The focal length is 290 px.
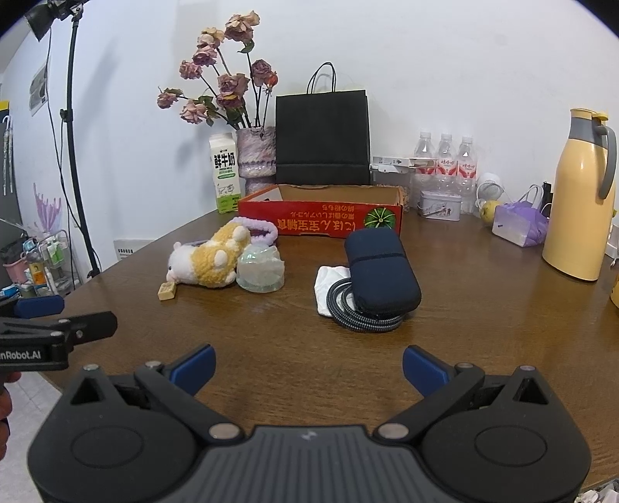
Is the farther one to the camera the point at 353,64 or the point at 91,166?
the point at 91,166

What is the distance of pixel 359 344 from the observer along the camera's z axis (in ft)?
0.892

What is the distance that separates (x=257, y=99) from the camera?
64.7 cm

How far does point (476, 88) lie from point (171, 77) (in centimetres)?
104.8

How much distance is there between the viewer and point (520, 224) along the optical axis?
487mm

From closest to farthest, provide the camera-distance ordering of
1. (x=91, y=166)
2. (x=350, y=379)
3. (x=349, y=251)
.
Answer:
(x=350, y=379)
(x=349, y=251)
(x=91, y=166)

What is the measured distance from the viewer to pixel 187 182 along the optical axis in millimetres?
979

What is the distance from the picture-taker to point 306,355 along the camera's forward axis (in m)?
0.261

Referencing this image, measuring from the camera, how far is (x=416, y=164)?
0.624 metres

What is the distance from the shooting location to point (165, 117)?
0.877 meters

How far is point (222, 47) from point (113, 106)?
24.40 inches

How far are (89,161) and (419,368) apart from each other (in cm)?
164.6

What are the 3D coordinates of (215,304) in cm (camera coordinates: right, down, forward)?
(-12.0, 3.2, 34.7)

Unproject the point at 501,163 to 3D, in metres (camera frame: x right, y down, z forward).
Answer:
(0.567, -0.342, 0.665)

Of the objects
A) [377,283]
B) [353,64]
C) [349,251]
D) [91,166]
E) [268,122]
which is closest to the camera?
[377,283]

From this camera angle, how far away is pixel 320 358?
256mm

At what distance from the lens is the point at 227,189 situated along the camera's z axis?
77.8 cm

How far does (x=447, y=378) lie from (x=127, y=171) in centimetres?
137.8

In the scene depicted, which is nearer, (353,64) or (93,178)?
(353,64)

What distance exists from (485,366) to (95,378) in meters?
0.285

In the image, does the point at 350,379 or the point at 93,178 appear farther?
the point at 93,178

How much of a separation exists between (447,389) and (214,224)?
27.76 inches

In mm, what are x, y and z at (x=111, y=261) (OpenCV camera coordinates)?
(-1096, -97, 1306)
